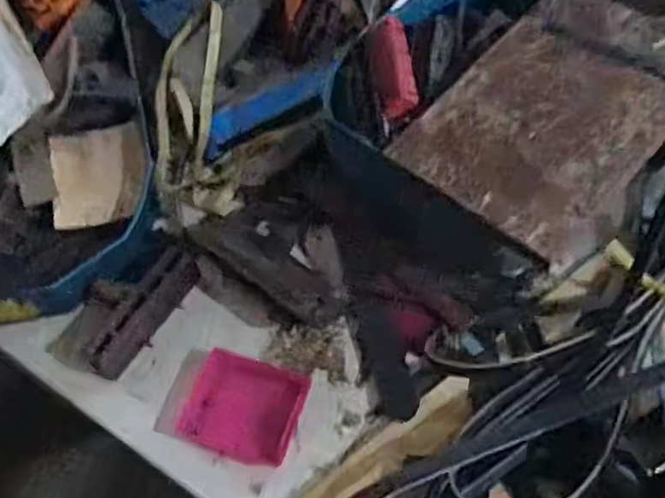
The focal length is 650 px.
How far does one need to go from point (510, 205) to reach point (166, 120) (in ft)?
1.386

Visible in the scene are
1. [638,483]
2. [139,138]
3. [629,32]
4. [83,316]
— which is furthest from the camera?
[139,138]

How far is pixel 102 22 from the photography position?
0.838m

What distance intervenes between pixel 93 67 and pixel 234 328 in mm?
391

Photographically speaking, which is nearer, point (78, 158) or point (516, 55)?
point (516, 55)

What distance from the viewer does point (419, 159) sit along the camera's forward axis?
58.3 centimetres

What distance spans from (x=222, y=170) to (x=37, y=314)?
254mm

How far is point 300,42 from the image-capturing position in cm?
83.4

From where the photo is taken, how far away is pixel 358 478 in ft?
1.918

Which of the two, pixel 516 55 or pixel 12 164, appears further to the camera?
pixel 12 164

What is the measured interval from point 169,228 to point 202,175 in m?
0.074

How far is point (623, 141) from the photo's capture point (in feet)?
1.847

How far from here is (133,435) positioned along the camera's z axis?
0.622 meters

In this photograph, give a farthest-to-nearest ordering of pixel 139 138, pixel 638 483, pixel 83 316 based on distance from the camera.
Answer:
pixel 139 138
pixel 83 316
pixel 638 483

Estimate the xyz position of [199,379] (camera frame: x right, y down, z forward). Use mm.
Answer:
(-131, 128, 634)

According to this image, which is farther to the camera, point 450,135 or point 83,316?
point 83,316

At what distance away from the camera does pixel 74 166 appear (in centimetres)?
72.9

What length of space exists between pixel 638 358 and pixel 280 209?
0.385m

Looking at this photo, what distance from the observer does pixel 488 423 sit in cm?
57.7

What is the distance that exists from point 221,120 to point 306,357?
302 millimetres

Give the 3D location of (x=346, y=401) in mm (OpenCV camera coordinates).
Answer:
(13, 148, 636)

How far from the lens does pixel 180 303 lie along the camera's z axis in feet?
2.263

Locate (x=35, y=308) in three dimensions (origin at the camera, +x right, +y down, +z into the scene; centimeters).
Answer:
(-30.8, 6.1, 66.2)
